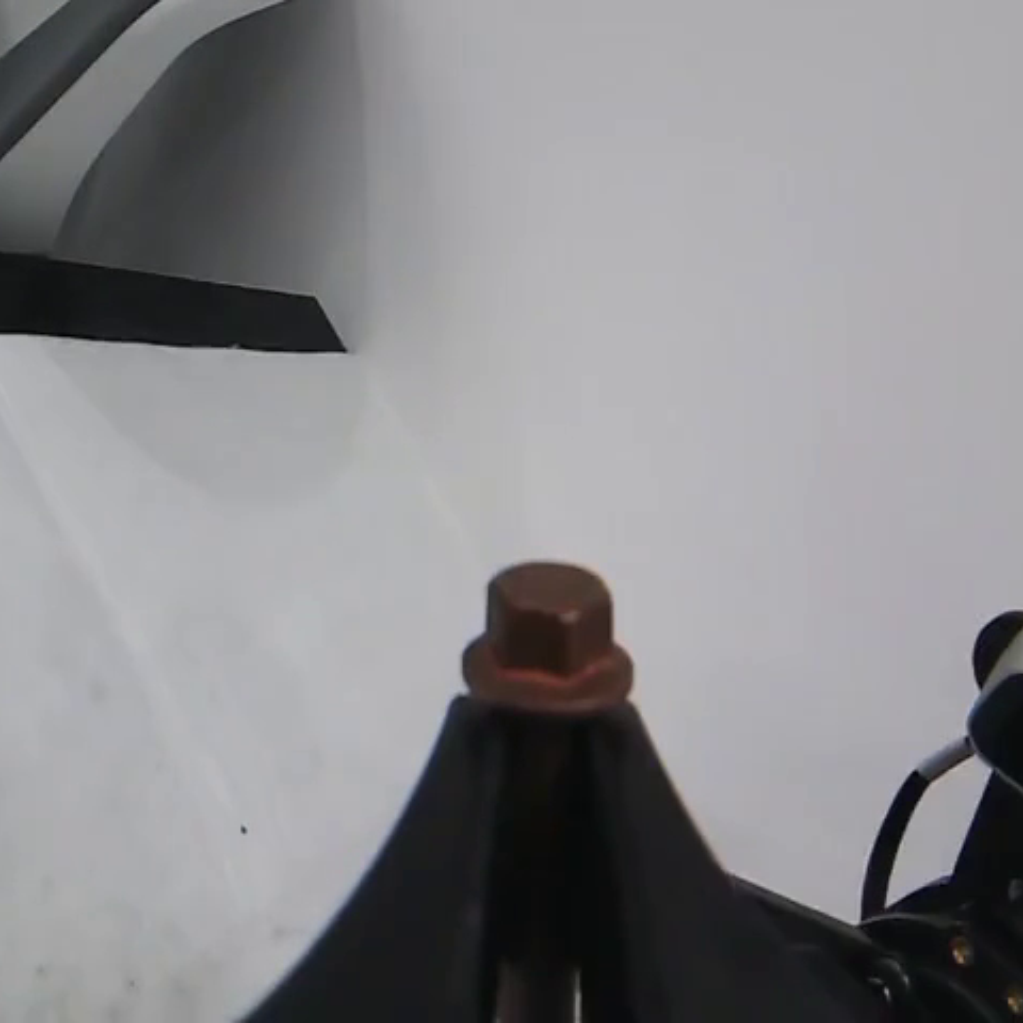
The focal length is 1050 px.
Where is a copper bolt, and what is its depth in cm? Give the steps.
Position in the image: (546, 655)
Opposite edges: (547, 563), (547, 710)
Span in the image = 710 − 563 = 147 px
True span ≈ 1.5 cm
Depth = focal length × true span / span in the image = 1050 × 1.5 / 147 = 10.7 cm
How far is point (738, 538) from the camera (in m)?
0.539
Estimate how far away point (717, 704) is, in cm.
54.9
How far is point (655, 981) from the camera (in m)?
0.074
